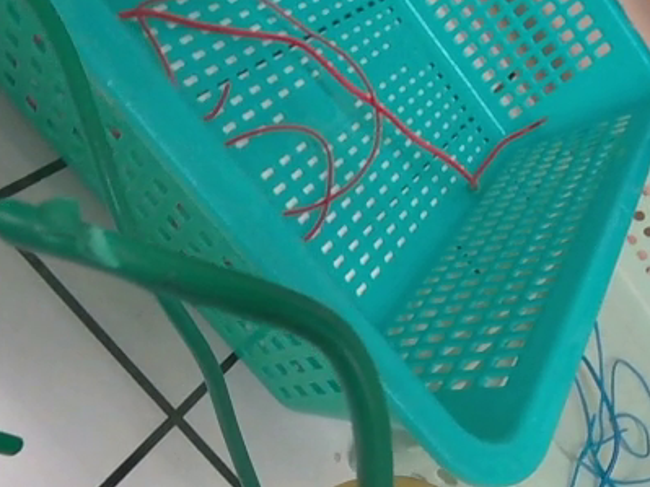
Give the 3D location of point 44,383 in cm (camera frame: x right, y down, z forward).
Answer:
(-9.2, 4.6, 21.6)

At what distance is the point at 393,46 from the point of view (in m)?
0.414

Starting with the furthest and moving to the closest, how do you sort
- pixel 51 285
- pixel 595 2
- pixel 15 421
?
pixel 595 2, pixel 51 285, pixel 15 421

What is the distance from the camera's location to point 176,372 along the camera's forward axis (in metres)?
0.244

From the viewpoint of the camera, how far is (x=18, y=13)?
0.195 meters

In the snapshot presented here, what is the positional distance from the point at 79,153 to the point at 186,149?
0.096 metres

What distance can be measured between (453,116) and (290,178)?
0.530ft

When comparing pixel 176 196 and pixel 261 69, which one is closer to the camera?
pixel 176 196

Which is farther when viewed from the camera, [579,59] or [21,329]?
[579,59]

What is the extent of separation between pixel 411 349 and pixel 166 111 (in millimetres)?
155

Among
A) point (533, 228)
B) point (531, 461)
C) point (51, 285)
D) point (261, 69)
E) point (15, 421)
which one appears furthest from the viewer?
point (261, 69)

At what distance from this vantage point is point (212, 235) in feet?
0.628

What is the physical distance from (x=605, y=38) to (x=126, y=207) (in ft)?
1.063

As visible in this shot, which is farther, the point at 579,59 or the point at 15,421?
the point at 579,59

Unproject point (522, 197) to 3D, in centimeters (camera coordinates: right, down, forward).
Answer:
(11.1, -2.5, 35.7)

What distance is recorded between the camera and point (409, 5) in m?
0.438

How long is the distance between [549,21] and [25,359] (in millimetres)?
361

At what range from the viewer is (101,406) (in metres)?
0.223

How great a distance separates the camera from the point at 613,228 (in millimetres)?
274

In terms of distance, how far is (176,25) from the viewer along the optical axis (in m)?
0.309

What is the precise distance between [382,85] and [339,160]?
78mm

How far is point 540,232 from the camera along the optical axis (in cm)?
30.5

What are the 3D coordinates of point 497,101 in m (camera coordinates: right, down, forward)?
(0.119, -0.097, 0.442)
